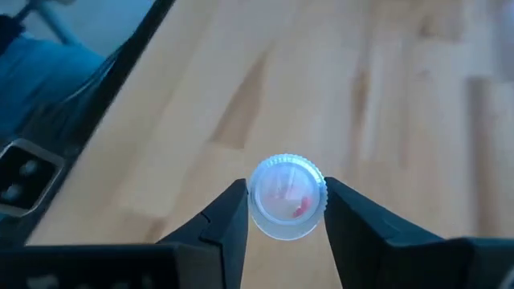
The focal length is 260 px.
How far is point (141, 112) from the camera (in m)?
0.23
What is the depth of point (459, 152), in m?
0.21
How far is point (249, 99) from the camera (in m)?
0.24
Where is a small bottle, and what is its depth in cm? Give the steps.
Position in the image: (286, 184)
Edge pixels: (287, 154), (287, 240)
Size in the image = 240 - 154 = 86 px
True size ~ 3.2 cm
Distance from the camera = focal length * true size / size in the image = 260 * 3.2 / 86 = 9.7 cm
